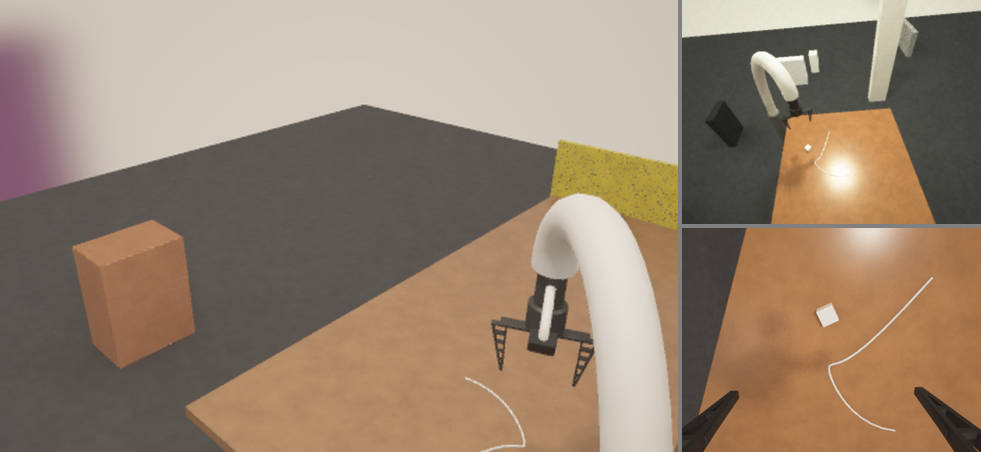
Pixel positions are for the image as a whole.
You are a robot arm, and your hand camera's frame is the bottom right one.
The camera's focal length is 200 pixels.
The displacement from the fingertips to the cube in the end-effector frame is 0cm right, 0cm up and 22cm forward.
